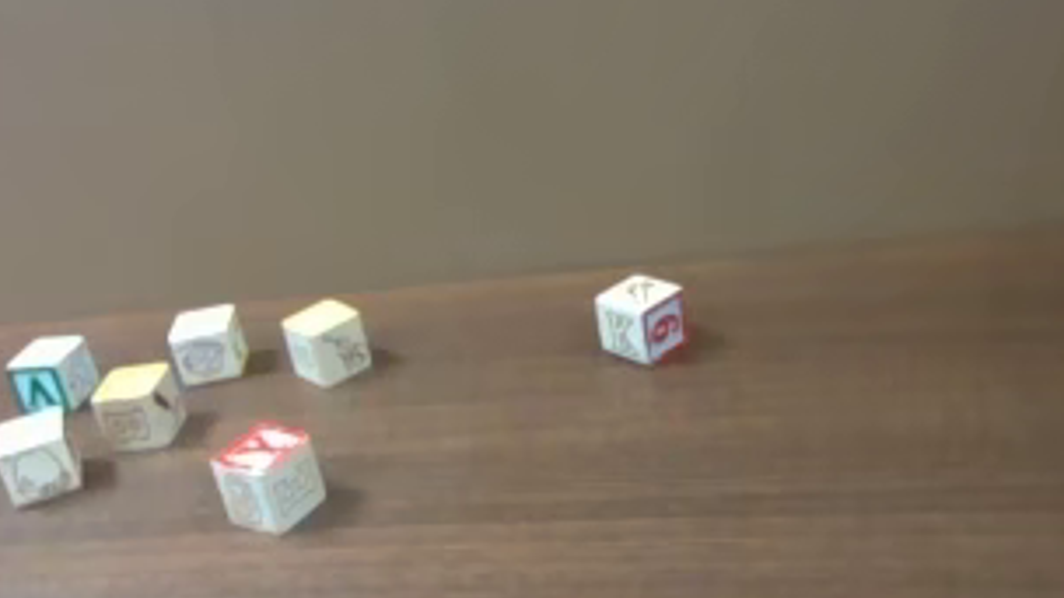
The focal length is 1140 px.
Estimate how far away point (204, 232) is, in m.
0.668
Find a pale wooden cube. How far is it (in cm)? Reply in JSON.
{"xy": [327, 340], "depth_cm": 55.4}
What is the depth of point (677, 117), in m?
0.600
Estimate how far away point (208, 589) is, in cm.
42.8
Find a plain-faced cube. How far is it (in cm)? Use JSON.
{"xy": [638, 309], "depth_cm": 52.0}
